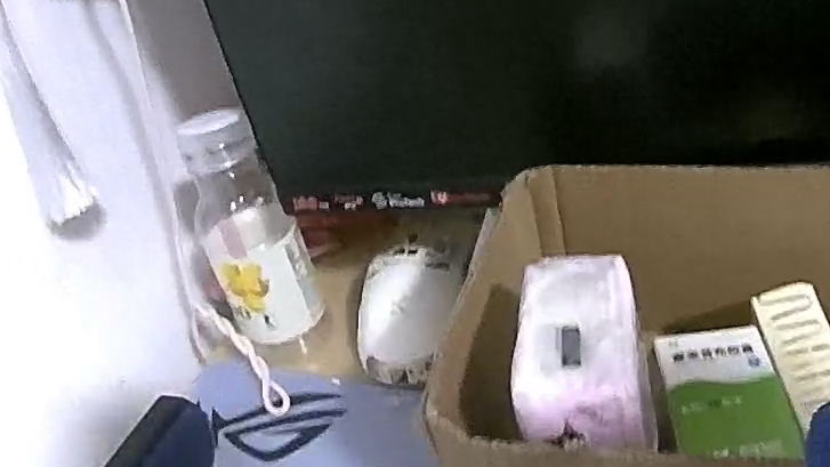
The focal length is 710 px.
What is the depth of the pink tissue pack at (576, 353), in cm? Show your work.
Real size ≈ 3.9 cm
Opposite edges: (514, 353), (643, 353)
Apparent size = 643 − 514 = 129 px
Depth = focal length × real size ÷ apparent size = 710 × 3.9 ÷ 129 = 21.5 cm
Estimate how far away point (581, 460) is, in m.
0.184
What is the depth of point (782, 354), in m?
0.267
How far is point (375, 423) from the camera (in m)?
0.341
